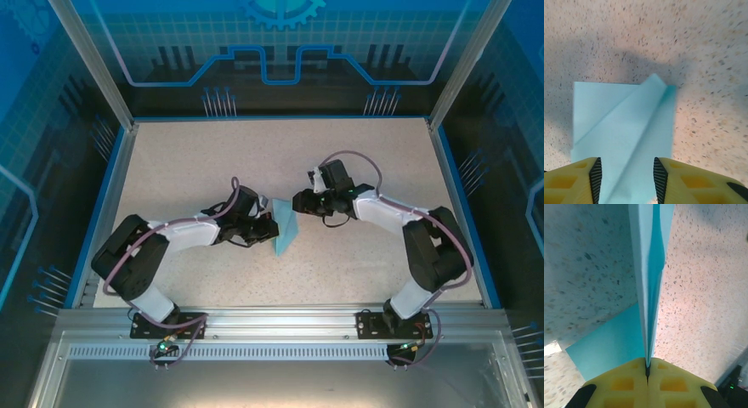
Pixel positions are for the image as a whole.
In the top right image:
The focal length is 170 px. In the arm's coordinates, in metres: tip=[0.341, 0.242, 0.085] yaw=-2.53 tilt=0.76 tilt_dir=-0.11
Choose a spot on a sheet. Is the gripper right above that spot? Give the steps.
Sheet: at (624, 127)
Going straight down, the gripper lands at: (675, 140)
Gap right in the image ≈ -0.058 m
Gap up in the image ≈ 0.009 m
Image right, in the arm's axes = (cos(yaw), sin(yaw)) = (cos(-2.53), sin(-2.53)) = (-0.819, -0.574)
Image up, in the arm's axes = (-sin(yaw), cos(yaw)) = (0.574, -0.819)
Move = gap right × image right + gap up × image up = -0.058 × (-0.819, -0.574) + 0.009 × (0.574, -0.819) = (0.053, 0.026) m
Target = tip + move = (0.341, 0.242) + (0.053, 0.026) = (0.394, 0.268) m
Length of the move = √(0.053² + 0.026²) = 0.059 m
Lined up (within 0.02 m)? 0.059 ≥ 0.02, so no
